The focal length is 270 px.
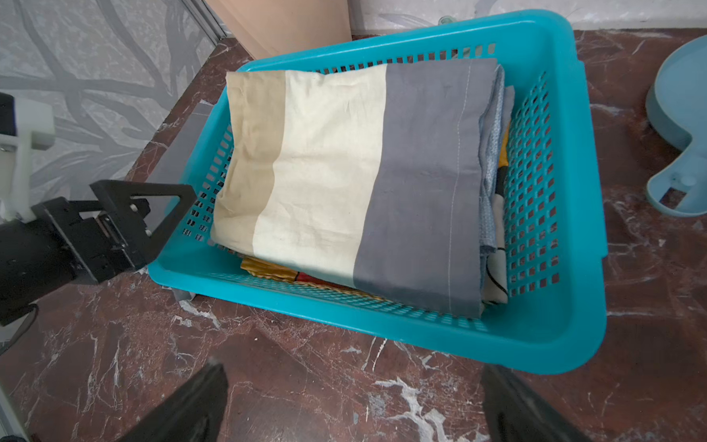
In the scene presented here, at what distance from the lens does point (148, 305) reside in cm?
38.3

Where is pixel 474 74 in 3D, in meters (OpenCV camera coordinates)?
(0.111, -0.125, 0.245)

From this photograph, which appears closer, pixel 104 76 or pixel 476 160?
pixel 476 160

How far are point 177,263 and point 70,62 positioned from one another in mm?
493

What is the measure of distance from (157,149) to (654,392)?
2.421 feet

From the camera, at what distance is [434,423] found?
22.8 cm

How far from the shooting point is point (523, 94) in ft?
0.821

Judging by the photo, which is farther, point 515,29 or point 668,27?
point 668,27

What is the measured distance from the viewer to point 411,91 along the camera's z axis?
267mm

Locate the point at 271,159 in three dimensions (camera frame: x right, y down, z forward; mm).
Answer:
(-96, -68, 316)

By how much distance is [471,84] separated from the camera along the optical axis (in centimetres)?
24.6

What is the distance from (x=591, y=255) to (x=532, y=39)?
17.9 cm

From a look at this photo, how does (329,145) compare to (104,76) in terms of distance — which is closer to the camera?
(329,145)

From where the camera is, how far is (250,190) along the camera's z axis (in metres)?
0.305

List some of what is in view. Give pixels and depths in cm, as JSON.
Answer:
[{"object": "folded pillowcase", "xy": [352, 167], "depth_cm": 28.3}, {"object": "teal basket", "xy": [433, 332], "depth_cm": 16.3}]

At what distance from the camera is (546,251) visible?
17.5 cm

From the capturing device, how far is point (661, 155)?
249 mm

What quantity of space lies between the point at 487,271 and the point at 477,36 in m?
0.194
